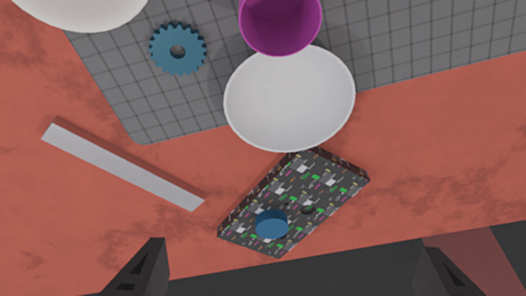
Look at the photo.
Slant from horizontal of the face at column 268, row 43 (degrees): 88
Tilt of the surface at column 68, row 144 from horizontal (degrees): 0
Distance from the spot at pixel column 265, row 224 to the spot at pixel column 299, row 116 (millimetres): 176
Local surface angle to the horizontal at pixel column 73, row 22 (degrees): 14
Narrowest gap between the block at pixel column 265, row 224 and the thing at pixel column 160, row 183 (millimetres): 56
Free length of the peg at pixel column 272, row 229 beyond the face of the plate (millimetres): 18
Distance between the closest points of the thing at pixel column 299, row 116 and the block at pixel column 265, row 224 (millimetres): 15
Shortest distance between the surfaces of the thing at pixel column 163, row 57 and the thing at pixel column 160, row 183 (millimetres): 136
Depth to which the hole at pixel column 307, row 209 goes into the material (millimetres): 5
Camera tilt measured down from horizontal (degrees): 48
